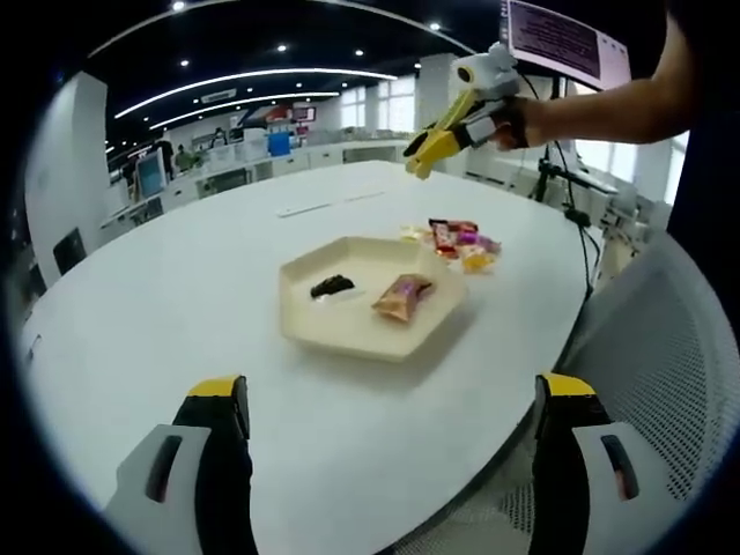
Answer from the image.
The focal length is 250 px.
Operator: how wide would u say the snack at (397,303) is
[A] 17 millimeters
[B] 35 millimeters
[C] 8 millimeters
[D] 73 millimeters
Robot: [B] 35 millimeters
